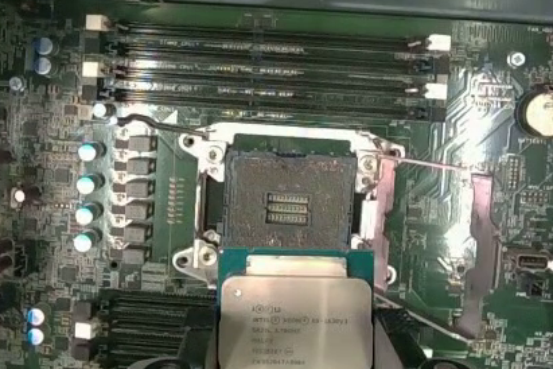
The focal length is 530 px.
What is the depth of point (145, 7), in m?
0.245
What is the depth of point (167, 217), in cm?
24.8
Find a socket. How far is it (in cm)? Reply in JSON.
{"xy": [291, 199], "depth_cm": 24.3}
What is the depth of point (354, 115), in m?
0.244
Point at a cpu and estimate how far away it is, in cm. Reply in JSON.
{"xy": [295, 346], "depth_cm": 14.6}
